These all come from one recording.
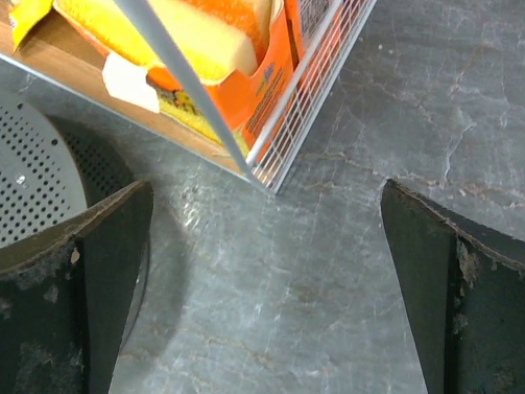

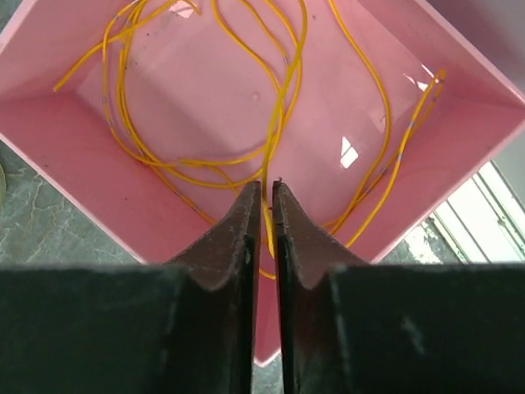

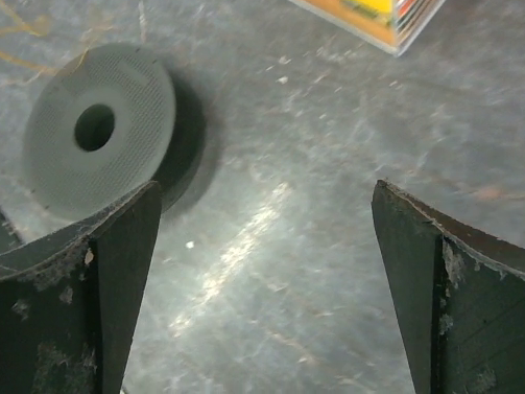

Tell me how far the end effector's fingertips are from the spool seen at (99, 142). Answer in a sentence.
Distance from the claw tips to the spool seen at (99, 142) is estimated at 37.0 cm.
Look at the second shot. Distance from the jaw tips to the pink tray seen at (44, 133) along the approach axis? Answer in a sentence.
Counting only the direction the gripper points, the pink tray seen at (44, 133) is ahead of the jaw tips by 4.1 cm.
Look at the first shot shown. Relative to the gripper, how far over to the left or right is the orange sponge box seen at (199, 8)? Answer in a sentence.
Measured left/right from the fingertips, the orange sponge box seen at (199, 8) sits 2.1 cm to the left.
